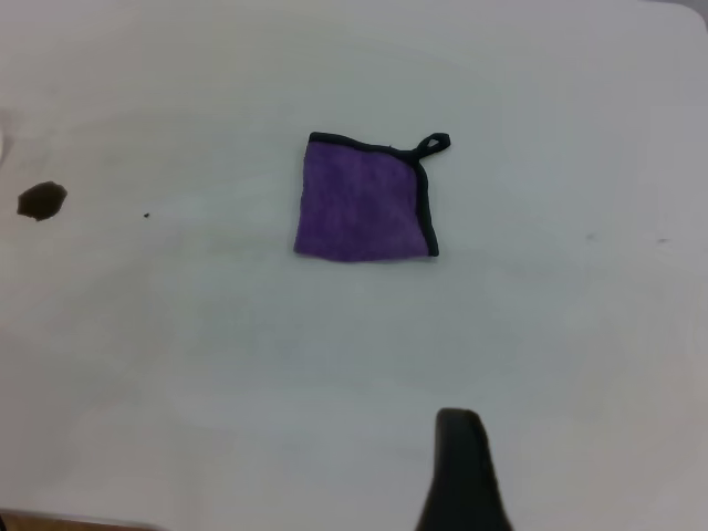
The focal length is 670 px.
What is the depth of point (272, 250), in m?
0.55
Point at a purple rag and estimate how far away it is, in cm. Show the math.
Location: (365, 207)
Edge pixels: (302, 197), (427, 198)
Size in pixels = √((427 − 302)² + (198 − 197)²) = 125 px
Actual size ≈ 10.6 cm
Distance = focal length × actual size / size in pixels = 670 × 10.6 / 125 = 56.8 cm
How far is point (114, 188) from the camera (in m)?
0.58
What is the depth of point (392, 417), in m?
0.48
